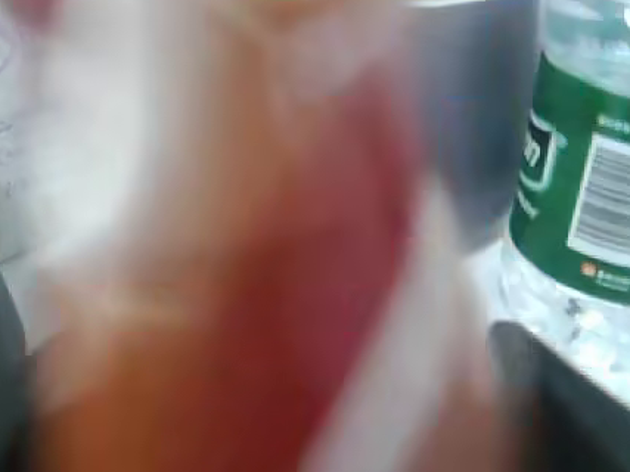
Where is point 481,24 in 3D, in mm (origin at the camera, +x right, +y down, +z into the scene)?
(40, -51, 177)

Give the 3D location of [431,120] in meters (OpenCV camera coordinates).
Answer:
(0.031, -0.031, 0.195)

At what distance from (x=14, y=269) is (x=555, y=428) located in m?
0.17

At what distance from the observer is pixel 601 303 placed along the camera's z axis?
0.574 feet

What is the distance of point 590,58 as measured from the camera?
5.94 inches

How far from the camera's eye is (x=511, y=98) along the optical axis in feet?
0.63

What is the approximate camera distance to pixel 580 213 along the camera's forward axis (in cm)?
16.6

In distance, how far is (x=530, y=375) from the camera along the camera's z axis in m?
0.10

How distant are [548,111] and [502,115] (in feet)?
0.10

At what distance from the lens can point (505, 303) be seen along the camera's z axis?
0.663 ft

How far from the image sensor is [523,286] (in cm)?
19.2

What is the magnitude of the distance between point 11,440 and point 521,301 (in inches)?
5.60

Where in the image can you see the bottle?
[254,320]

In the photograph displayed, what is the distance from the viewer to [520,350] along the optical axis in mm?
109

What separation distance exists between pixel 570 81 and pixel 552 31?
12 millimetres

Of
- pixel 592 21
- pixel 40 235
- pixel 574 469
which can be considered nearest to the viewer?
pixel 574 469

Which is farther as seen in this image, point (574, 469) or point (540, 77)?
point (540, 77)

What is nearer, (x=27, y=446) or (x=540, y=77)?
(x=27, y=446)
